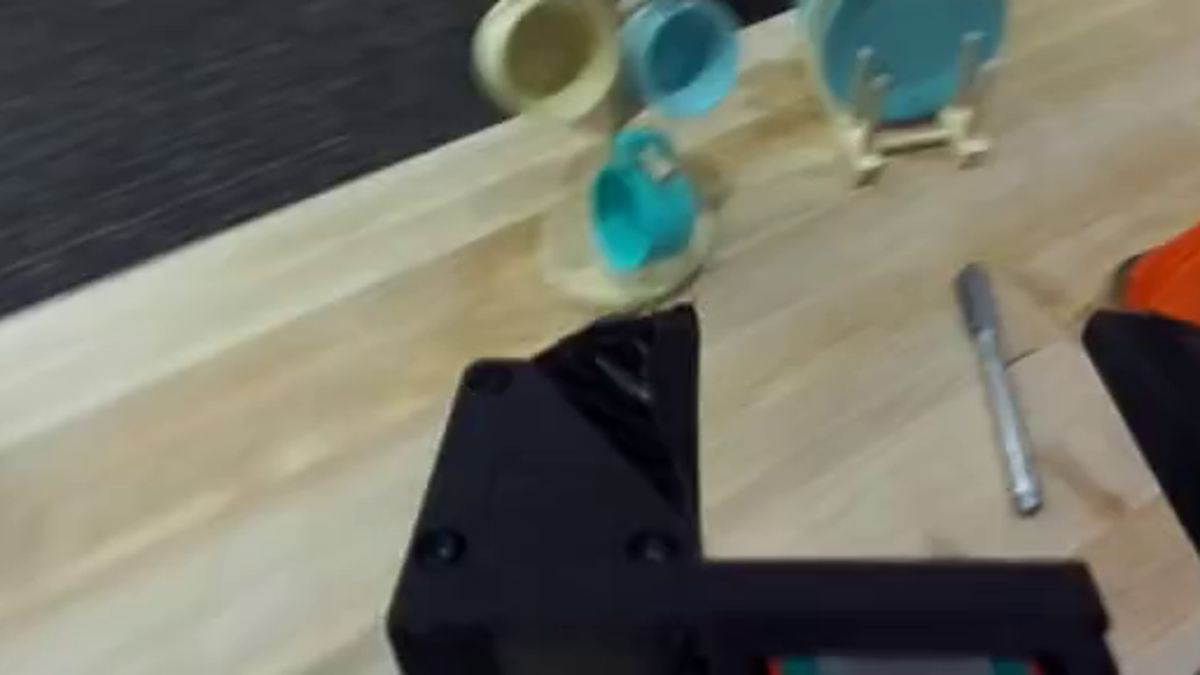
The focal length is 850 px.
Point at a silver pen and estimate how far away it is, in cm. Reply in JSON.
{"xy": [998, 391], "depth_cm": 43.3}
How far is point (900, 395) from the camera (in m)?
0.441
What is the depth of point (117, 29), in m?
2.111
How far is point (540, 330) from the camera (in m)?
0.471
